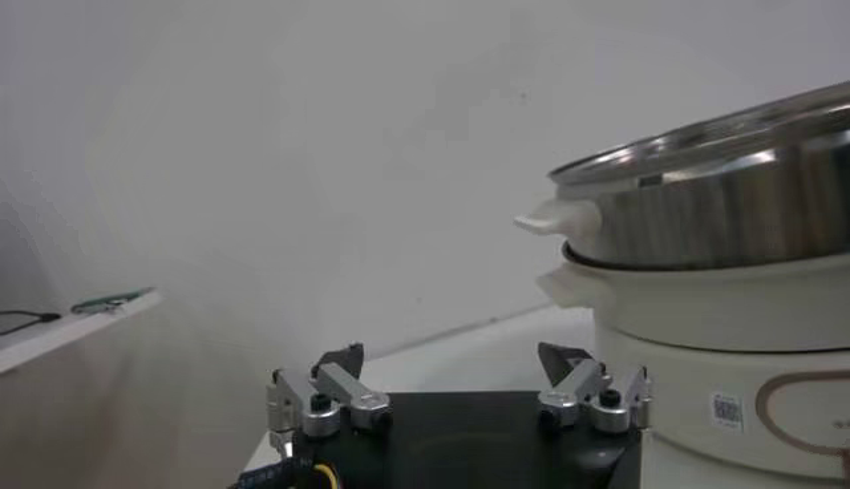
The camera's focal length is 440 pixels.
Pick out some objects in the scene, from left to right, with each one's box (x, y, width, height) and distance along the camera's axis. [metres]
1. green object: [70, 287, 84, 28], 0.504 m
2. white electric cooker: [517, 82, 333, 406], 0.257 m
3. metal steamer pot: [517, 82, 333, 189], 0.232 m

